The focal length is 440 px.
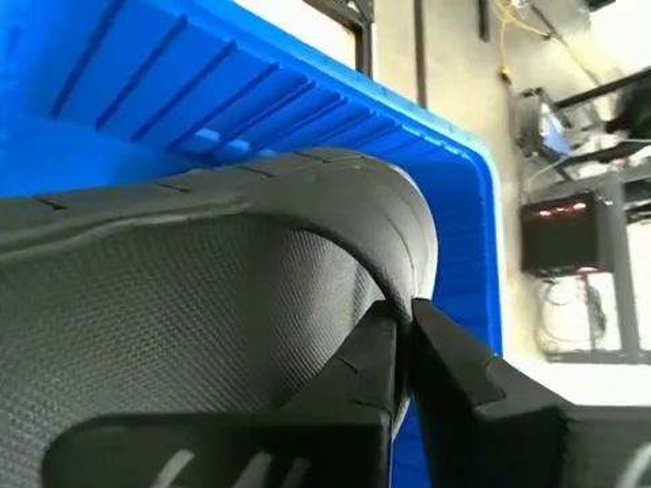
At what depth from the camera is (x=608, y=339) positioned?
3.011m

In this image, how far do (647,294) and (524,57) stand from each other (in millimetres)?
2013

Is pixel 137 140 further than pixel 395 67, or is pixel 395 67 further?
pixel 395 67

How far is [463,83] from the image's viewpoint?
8.864ft

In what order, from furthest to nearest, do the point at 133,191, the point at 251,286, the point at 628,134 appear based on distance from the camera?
the point at 628,134
the point at 251,286
the point at 133,191

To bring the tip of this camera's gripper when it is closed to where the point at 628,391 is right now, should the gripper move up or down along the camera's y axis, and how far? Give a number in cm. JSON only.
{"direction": "down", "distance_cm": 128.0}

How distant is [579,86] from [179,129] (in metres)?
4.902

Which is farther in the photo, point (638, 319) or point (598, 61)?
point (598, 61)

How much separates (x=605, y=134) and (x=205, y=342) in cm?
367.4

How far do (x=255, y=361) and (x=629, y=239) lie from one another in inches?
123.56

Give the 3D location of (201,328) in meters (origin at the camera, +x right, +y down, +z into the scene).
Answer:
(-0.032, 0.022, 0.118)

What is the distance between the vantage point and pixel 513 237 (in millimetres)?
2842

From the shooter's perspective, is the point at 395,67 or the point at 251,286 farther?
the point at 395,67

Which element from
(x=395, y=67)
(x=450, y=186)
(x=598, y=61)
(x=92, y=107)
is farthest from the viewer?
(x=598, y=61)

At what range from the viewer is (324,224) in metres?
0.096

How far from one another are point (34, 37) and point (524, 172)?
3.302 metres

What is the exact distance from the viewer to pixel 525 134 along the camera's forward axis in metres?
3.170

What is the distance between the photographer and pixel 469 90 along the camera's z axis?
8.993 ft

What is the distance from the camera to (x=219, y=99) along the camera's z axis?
0.346 m

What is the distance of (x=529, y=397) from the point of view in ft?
0.192

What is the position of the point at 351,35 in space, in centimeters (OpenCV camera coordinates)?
(4.1, -31.3, 66.1)

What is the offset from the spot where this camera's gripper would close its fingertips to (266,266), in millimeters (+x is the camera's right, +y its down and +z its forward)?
(-36, -12, 18)

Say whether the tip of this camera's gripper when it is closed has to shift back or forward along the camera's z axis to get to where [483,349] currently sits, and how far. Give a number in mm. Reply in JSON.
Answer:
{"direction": "back", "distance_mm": 32}

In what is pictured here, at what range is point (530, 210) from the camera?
2.917m

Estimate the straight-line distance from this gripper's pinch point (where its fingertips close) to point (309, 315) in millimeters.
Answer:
37

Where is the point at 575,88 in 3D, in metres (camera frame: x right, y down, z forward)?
(2.449, -1.522, 4.101)

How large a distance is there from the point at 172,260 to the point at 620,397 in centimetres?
442.8
